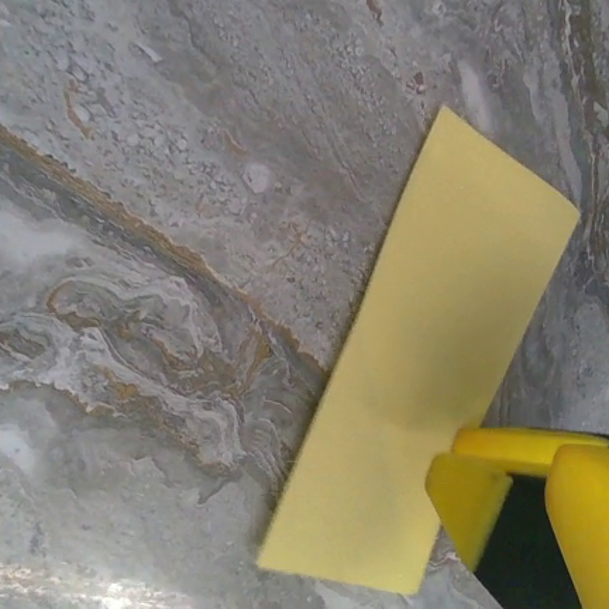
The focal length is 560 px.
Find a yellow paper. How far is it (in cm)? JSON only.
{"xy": [480, 231], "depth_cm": 24.6}
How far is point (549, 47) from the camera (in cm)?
26.2
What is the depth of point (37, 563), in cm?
17.1
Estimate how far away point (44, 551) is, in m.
0.17
